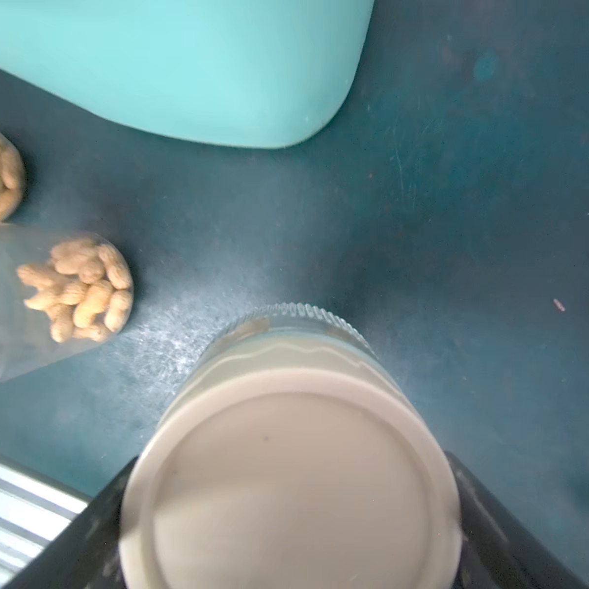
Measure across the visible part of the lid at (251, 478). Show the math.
Physical size ~ 7.0 cm
Edge pixels: (130, 478), (452, 478)
Size in the image = 452 - 130 = 322 px
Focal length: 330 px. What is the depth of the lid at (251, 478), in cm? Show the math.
Depth = focal length * physical size / size in the image = 330 * 7.0 / 322 = 7.2 cm
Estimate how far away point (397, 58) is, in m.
0.198
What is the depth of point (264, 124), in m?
0.168
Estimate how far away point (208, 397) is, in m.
0.068
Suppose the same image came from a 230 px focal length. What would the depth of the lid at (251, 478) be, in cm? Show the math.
Depth = focal length * physical size / size in the image = 230 * 7.0 / 322 = 5.0 cm
